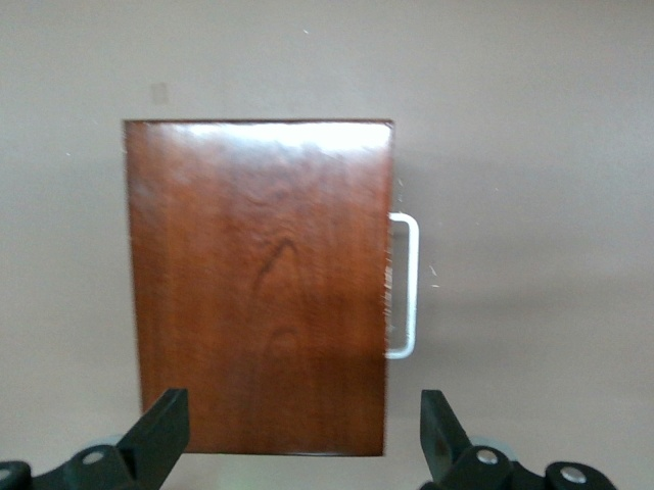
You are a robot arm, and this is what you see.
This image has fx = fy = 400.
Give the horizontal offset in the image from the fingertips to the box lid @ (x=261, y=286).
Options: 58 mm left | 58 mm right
58 mm left
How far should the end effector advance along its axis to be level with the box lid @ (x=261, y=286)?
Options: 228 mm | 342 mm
228 mm
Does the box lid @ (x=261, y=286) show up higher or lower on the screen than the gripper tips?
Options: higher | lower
higher
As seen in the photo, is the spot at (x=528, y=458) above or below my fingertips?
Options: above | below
below
